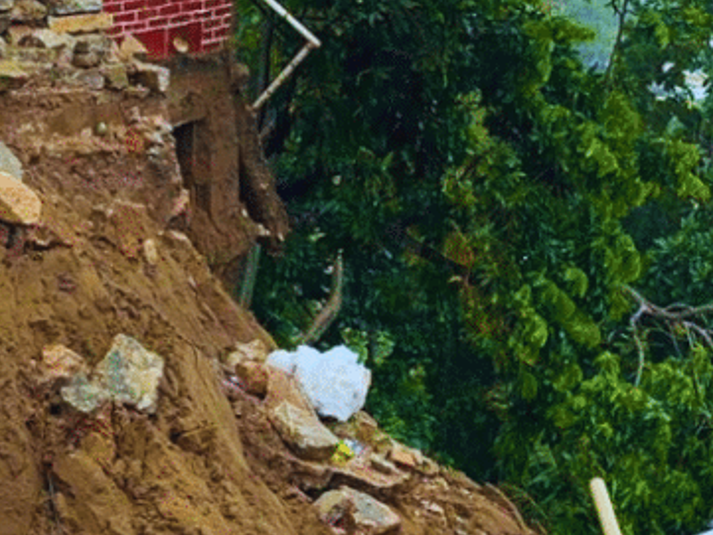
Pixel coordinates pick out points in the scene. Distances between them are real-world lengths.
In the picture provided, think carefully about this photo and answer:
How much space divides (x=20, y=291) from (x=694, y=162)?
24.2 feet

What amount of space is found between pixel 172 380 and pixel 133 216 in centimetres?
96

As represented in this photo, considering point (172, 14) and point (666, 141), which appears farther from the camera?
point (666, 141)

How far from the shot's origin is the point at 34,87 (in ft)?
28.1

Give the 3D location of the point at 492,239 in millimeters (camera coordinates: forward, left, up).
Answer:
(13021, -846, 171)

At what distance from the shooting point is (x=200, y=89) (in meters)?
10.8

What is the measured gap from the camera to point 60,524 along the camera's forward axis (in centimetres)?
722

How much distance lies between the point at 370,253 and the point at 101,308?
234 inches

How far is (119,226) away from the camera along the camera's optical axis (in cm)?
840

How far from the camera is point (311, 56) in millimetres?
13162

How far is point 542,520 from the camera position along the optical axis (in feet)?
42.9

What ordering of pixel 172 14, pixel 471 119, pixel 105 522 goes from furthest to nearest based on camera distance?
1. pixel 471 119
2. pixel 172 14
3. pixel 105 522

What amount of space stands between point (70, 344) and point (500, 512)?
2.79 m

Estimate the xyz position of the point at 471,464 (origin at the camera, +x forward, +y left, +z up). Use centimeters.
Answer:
(1458, -80, -139)

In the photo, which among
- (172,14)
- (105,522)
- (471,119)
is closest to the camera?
(105,522)

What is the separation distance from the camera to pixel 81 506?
7274mm

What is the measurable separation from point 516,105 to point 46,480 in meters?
6.36

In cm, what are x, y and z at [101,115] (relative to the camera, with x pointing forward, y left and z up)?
(889, 110, 66)

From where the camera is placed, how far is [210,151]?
432 inches

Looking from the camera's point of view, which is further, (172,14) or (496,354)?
(496,354)

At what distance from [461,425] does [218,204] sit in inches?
149

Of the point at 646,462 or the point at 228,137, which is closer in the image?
the point at 228,137

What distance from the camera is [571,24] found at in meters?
12.9
